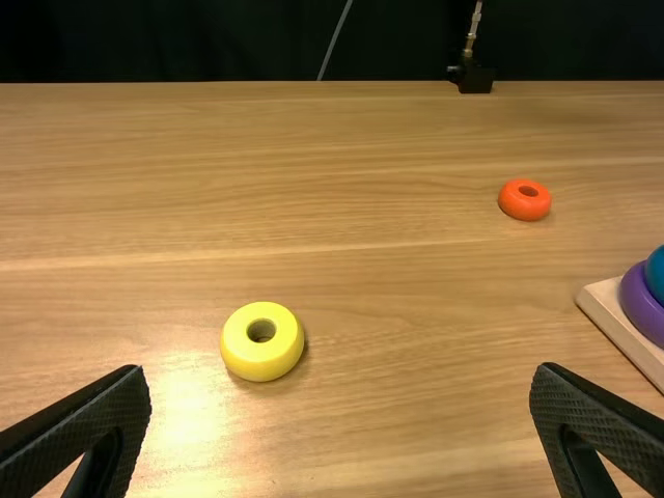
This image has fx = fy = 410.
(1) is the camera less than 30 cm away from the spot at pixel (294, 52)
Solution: No
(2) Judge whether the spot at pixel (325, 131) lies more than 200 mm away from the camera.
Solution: Yes
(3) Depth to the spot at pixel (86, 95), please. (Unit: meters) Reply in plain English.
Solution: From the lens, the spot at pixel (86, 95) is about 0.508 m away.
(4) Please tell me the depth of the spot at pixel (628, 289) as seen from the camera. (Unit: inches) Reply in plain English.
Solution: The spot at pixel (628, 289) has a depth from the camera of 9.9 in.
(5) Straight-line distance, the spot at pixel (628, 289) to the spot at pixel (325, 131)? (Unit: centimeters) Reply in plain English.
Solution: The 3D distance between the spot at pixel (628, 289) and the spot at pixel (325, 131) comes to 32.7 cm.
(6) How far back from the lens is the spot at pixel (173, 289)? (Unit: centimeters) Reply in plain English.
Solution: The spot at pixel (173, 289) appears at a camera distance of 27.7 cm.
